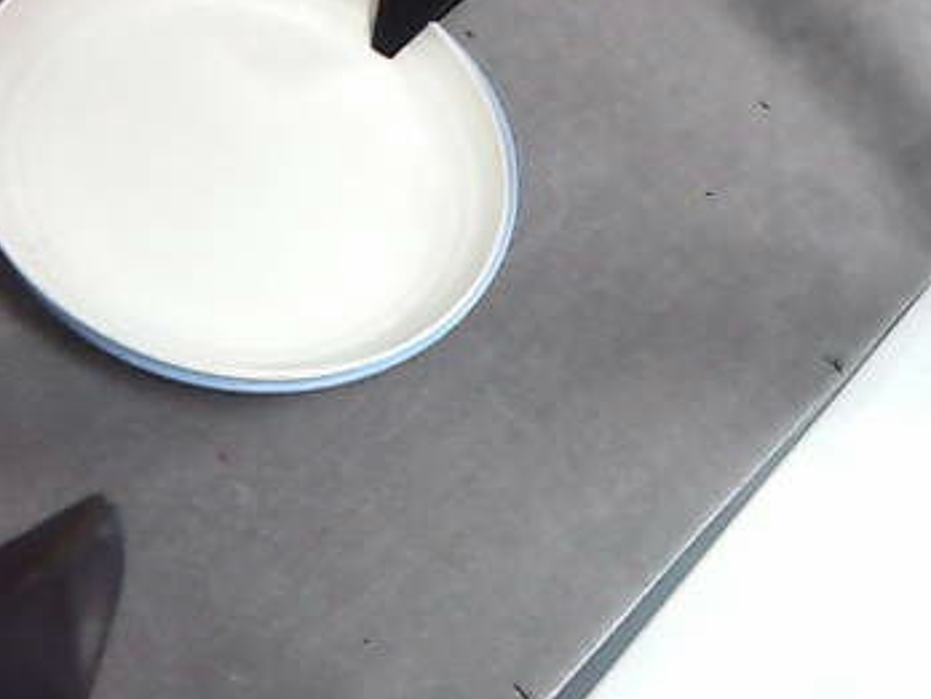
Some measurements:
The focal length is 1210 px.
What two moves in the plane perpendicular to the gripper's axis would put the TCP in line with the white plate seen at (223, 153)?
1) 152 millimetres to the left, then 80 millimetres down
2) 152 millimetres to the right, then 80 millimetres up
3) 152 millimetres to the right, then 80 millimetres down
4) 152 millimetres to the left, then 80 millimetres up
1)
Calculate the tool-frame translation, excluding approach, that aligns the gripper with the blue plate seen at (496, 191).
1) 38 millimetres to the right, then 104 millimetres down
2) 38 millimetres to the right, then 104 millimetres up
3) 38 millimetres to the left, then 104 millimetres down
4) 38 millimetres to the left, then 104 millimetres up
3)
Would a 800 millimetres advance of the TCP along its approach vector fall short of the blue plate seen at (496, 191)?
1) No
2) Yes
1)
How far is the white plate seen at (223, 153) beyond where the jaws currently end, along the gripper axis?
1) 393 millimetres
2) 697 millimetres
1)
